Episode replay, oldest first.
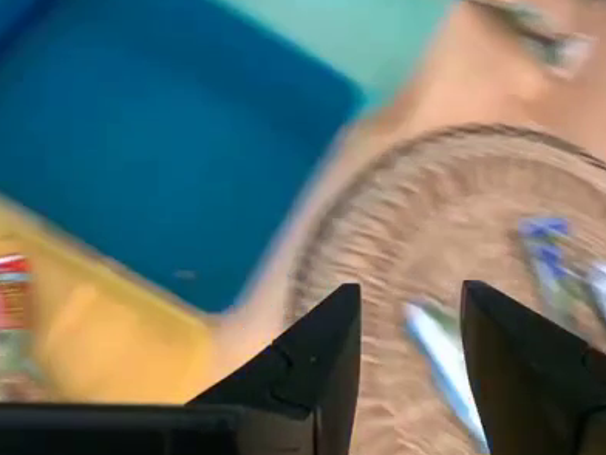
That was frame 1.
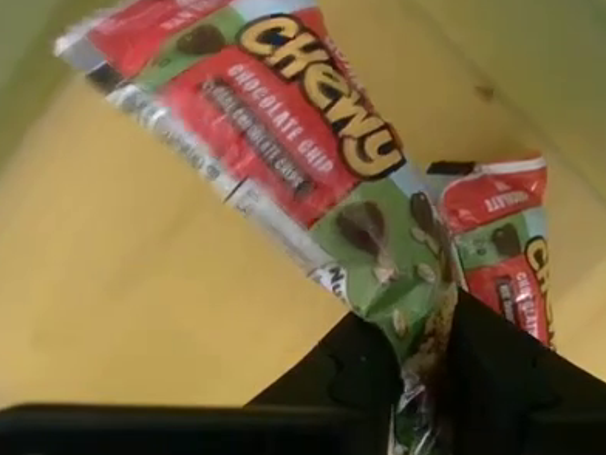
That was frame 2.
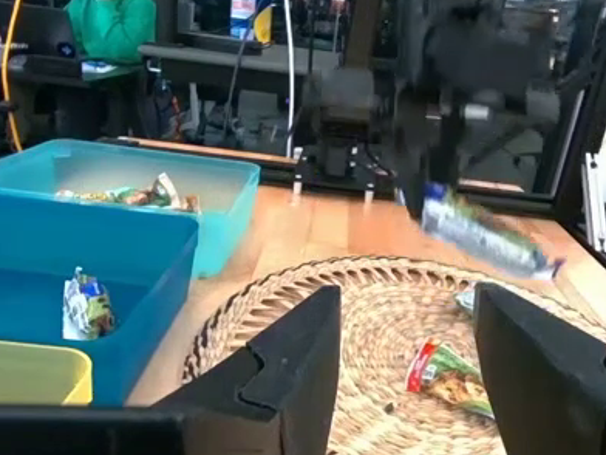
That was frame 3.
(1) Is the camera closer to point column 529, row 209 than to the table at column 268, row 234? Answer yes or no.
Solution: no
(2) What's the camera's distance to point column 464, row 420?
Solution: around 13.0 inches
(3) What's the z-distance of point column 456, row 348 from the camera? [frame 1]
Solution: around 13.5 inches
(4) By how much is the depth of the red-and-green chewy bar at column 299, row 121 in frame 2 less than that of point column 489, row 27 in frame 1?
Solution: 15.3 inches
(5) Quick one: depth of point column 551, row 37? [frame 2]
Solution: around 4.7 inches
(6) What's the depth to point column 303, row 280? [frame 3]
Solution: around 19.2 inches
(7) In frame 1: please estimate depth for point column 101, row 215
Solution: around 14.4 inches
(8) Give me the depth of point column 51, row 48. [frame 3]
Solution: around 90.0 inches
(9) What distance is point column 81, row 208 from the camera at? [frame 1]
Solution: around 14.4 inches
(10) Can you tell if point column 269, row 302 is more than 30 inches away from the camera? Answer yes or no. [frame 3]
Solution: no
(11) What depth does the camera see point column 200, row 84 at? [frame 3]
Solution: around 43.7 inches
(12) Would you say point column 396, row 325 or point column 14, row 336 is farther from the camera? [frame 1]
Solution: point column 396, row 325
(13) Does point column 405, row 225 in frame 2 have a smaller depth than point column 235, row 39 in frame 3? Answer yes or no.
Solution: yes
